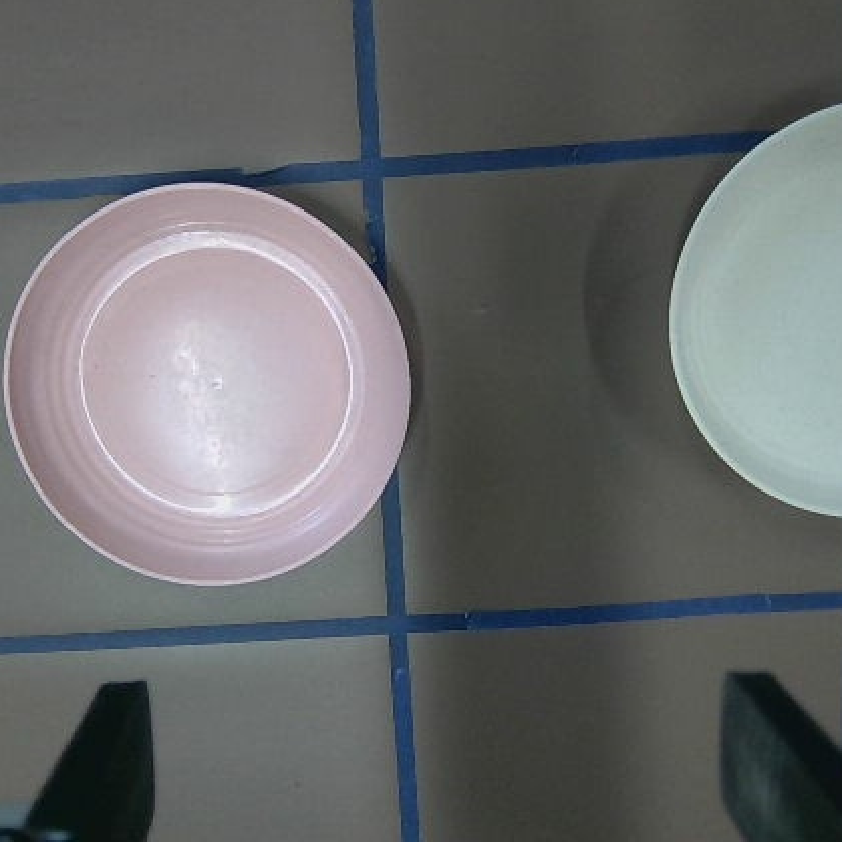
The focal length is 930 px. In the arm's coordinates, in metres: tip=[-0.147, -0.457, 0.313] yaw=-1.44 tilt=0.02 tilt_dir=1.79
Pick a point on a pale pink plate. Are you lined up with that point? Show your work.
Pale pink plate: pixel (206, 379)
Going straight down, the gripper lands at: (399, 404)
Offset right in the picture ≈ -0.100 m
Offset up in the picture ≈ 0.012 m
Picture right, in the arm's axes = (cos(yaw), sin(yaw)) = (cos(-1.44), sin(-1.44)) = (0.130, -0.991)
Picture up, in the arm's axes = (-sin(yaw), cos(yaw)) = (0.991, 0.130)
Move = offset right × picture right + offset up × picture up = -0.100 × (0.130, -0.991) + 0.012 × (0.991, 0.130) = (-0.001, 0.101) m
New position = tip + move = (-0.147, -0.457) + (-0.001, 0.101) = (-0.148, -0.356) m
Distance to move = √((-0.001)² + 0.101²) = 0.101 m
Lined up (within 0.02 m)? 0.101 ≥ 0.02, so no
